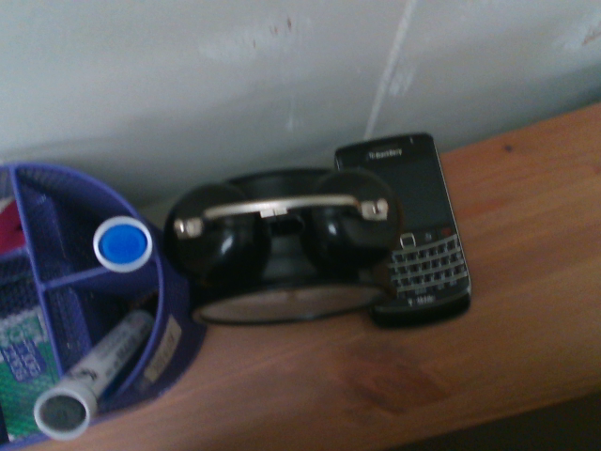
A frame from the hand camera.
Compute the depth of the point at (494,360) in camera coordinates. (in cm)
29.5 cm

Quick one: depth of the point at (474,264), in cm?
30.3 cm

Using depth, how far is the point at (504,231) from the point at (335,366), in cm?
11.5 cm

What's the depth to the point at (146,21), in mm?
171 mm

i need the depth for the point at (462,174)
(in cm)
31.3 cm

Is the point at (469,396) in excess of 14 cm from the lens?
yes

